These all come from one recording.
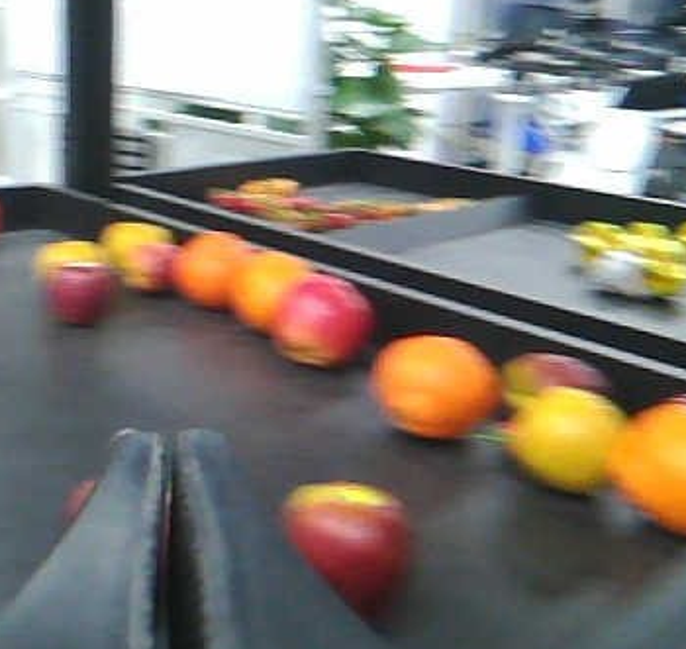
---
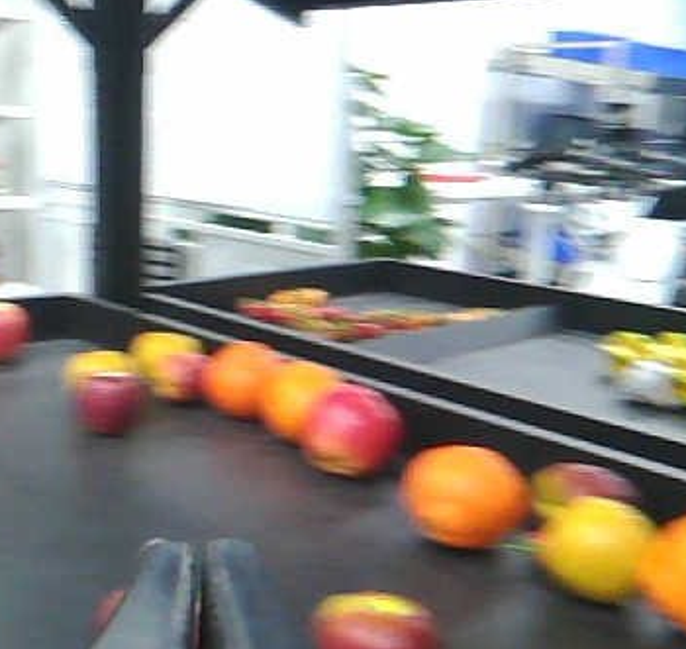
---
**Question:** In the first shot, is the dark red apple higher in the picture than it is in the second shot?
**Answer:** Yes.

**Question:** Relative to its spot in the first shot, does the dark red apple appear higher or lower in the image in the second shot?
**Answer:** Lower.

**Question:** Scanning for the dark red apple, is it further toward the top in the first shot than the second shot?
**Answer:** Yes.

